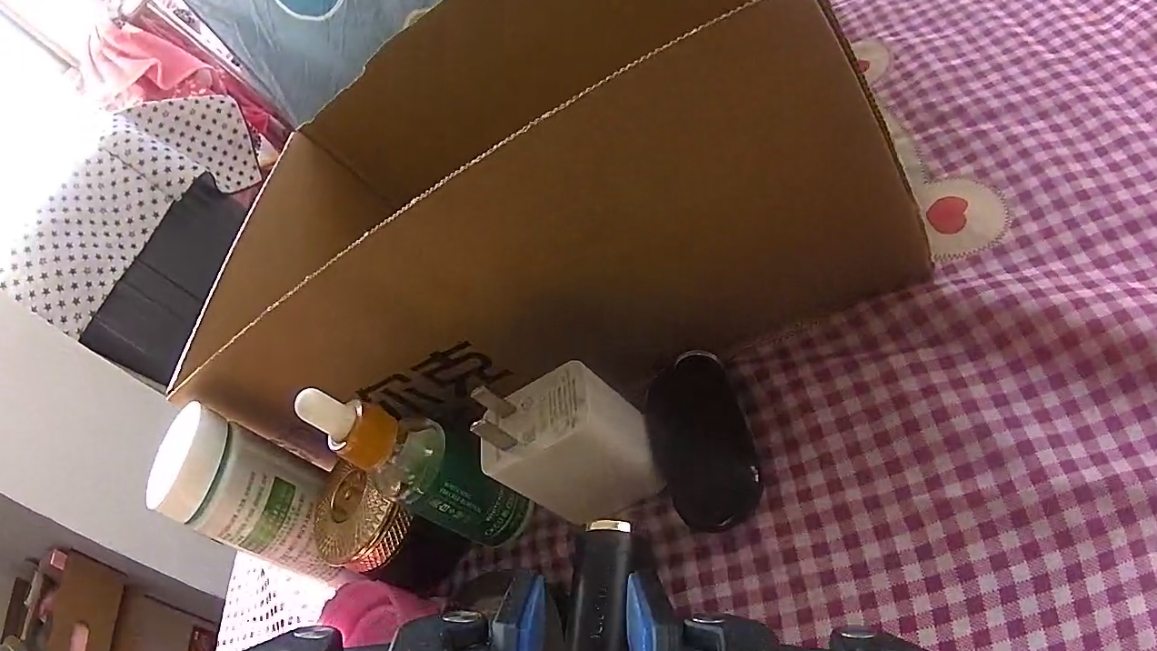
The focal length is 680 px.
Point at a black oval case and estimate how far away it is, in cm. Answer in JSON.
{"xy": [706, 442], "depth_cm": 20.4}
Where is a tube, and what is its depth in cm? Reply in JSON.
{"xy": [602, 624], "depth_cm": 12.7}
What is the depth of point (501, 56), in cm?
33.3
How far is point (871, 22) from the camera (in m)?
0.261
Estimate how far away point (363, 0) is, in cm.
133.9
